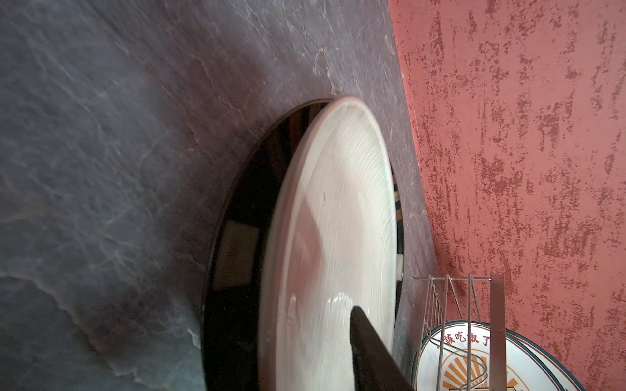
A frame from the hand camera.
[request] Can you tell me how I should move the hand, sideways, vertically and forward or back, to get to the dish rack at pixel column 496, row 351?
[reply] Right 20.3 cm; down 16.1 cm; forward 7.7 cm.
[request] The white plate at pixel column 355, row 279, left or right of the fingertips, and how much?
[reply] Right 3.7 cm.
[request] how far ahead along the gripper direction is the white plate at pixel column 355, row 279
[reply] 6.6 cm.
